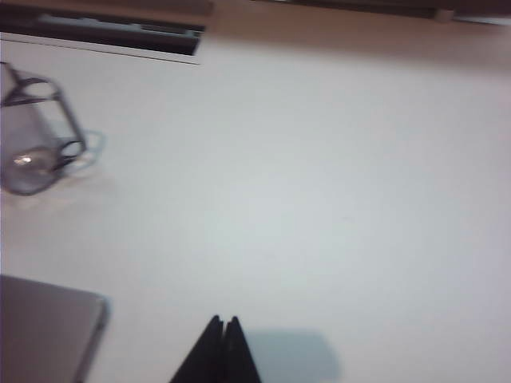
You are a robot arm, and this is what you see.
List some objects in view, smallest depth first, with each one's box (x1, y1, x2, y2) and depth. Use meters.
- silver laptop: [0, 275, 107, 383], 0.264 m
- clear glass mug: [0, 62, 87, 195], 0.335 m

